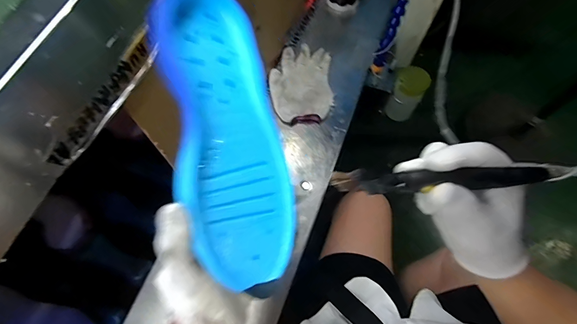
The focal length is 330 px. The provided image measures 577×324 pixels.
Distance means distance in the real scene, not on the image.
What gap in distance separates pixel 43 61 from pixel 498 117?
1668 mm

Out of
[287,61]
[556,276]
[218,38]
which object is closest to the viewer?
[218,38]

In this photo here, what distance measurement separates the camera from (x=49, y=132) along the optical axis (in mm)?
267

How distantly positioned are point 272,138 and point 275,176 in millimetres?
33

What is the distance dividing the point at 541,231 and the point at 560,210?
0.306ft

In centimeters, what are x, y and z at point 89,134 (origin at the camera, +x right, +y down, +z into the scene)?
(-19.5, -2.6, 31.0)

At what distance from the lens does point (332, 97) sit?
712mm

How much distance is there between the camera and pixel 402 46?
3.099ft

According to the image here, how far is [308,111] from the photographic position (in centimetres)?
67.7

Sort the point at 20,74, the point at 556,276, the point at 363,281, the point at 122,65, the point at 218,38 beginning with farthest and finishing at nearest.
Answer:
1. the point at 556,276
2. the point at 363,281
3. the point at 122,65
4. the point at 218,38
5. the point at 20,74

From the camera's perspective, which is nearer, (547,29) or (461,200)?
(461,200)

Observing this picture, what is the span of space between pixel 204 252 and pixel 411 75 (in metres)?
0.67

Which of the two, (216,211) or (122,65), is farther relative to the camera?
(122,65)

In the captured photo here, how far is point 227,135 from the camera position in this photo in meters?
0.27

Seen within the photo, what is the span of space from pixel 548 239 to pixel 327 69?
0.98 m

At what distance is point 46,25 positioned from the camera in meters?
0.24

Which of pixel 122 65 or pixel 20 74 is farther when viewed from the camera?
pixel 122 65

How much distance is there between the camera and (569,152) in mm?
1131

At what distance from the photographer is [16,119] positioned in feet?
0.78

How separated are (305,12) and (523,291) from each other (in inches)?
28.57

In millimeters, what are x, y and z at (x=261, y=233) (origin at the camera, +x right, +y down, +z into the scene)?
(-23, 59, 270)

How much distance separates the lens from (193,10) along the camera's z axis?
0.28 meters

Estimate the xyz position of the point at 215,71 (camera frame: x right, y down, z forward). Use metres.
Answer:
(-0.063, -0.077, 0.281)
